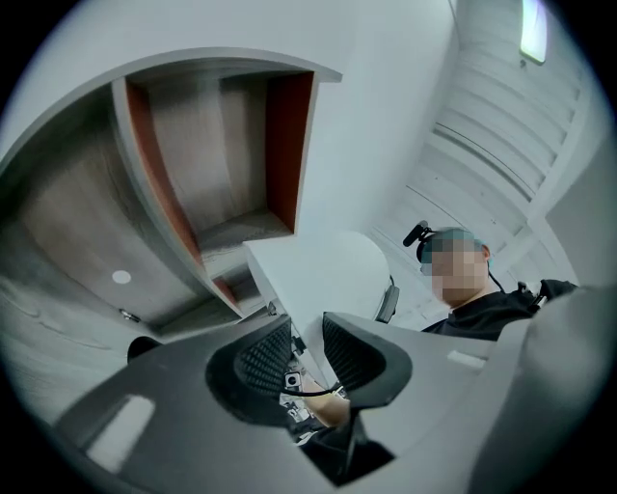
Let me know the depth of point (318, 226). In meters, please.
approx. 0.701 m
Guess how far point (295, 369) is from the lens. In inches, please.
approx. 12.0 in
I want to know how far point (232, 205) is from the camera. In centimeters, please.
approx. 31.8 cm
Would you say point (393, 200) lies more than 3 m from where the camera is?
no
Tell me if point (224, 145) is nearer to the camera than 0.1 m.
no
